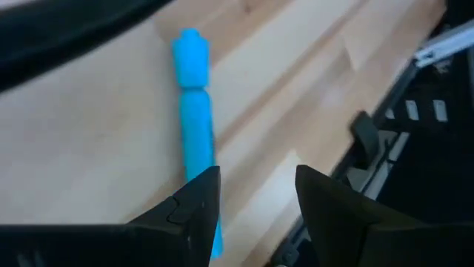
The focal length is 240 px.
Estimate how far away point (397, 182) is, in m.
1.86
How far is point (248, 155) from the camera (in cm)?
16.4
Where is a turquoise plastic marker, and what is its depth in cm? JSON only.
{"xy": [191, 44], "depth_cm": 12.0}
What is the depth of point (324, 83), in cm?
20.1
